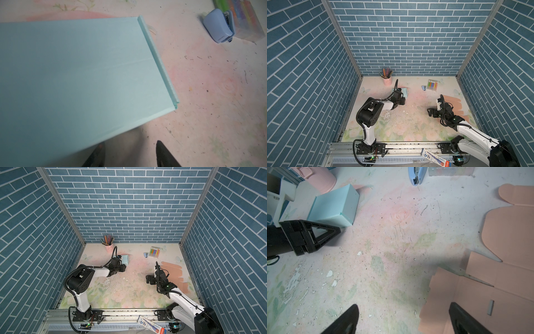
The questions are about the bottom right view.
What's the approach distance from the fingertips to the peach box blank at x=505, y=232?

0.090 meters.

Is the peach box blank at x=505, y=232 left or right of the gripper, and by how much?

Maybe 0.170 meters to the right.

